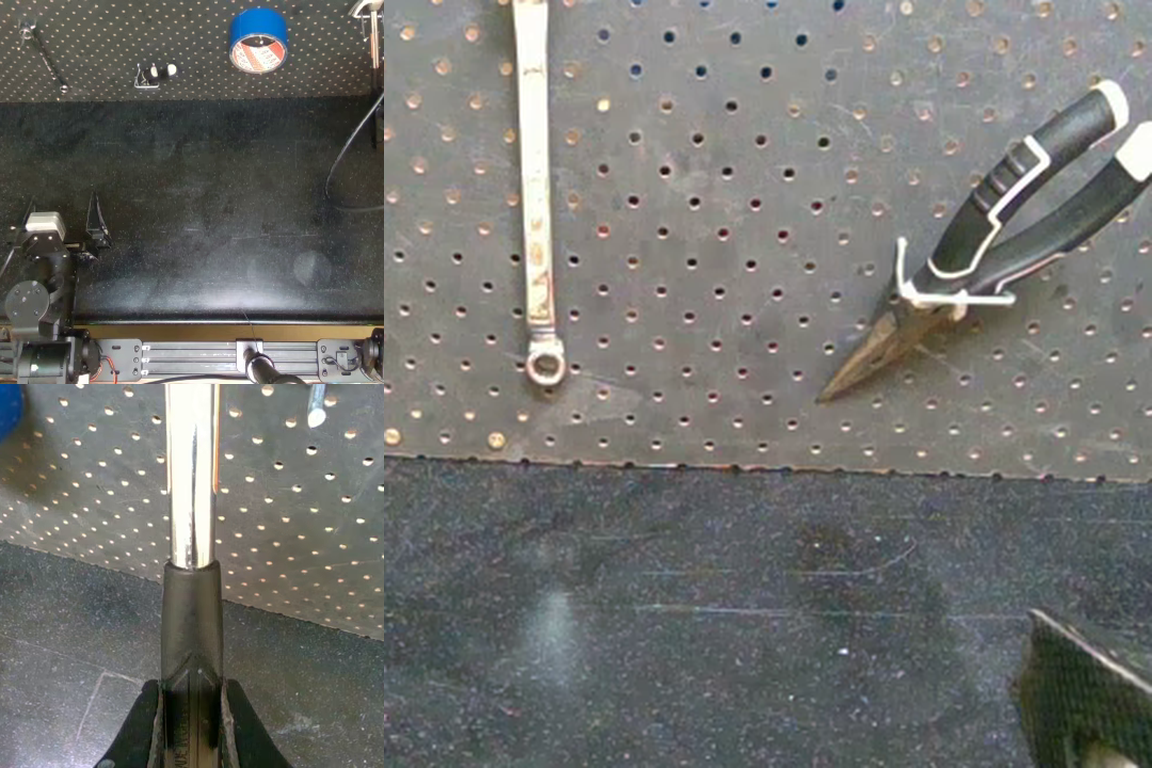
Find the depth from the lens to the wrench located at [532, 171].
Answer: 300 mm.
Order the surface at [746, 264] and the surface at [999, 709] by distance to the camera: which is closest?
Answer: The surface at [999, 709].
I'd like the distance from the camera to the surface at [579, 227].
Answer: 320 mm.
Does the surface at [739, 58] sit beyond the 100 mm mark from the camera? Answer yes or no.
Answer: Yes.
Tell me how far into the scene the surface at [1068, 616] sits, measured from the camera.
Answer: 321 mm.
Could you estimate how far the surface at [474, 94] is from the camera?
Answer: 291 mm.
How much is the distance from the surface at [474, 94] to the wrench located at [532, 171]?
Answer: 38 mm.
